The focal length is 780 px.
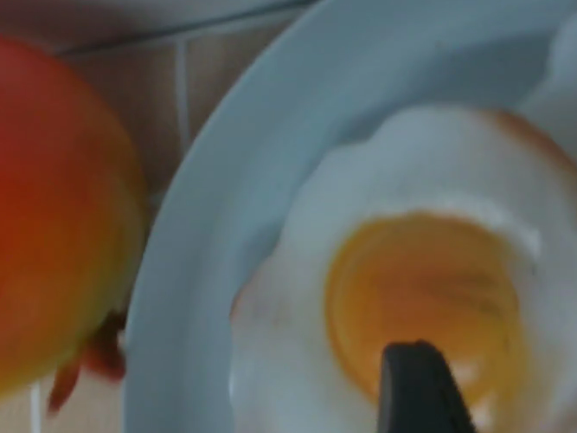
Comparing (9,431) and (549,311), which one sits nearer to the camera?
(549,311)

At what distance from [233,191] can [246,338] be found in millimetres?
32

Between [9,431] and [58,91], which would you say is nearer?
[58,91]

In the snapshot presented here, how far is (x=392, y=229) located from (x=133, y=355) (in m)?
0.063

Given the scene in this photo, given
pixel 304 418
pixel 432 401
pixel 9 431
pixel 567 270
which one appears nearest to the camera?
pixel 432 401

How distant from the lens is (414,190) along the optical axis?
15.7cm

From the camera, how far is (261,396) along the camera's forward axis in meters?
0.170

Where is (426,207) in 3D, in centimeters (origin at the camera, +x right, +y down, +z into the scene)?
(2.7, -0.2, 15.5)

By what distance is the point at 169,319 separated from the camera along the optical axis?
172mm

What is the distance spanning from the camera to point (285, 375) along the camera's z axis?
0.552 ft

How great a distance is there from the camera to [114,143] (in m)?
0.161

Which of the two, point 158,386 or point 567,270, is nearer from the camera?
point 567,270

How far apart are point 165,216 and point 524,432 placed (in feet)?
0.268

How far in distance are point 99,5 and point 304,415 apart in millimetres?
99

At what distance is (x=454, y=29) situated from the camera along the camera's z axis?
0.154m

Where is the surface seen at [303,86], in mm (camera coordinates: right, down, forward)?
(3, -27, 161)

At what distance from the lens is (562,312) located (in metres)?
0.146

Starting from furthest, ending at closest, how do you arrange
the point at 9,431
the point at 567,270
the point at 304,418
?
the point at 9,431
the point at 304,418
the point at 567,270

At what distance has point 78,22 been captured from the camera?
0.590 feet

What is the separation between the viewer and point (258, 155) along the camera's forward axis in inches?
6.52

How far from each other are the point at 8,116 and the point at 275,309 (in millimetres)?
68

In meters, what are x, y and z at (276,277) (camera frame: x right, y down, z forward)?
(-0.003, 0.013, 0.169)
